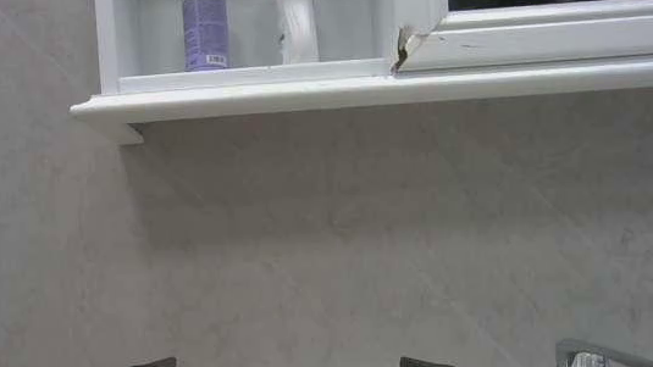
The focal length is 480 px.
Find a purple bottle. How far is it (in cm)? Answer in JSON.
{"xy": [206, 39], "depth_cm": 46.2}
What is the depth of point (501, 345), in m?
0.550
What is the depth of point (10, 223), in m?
0.564
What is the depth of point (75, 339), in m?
0.566
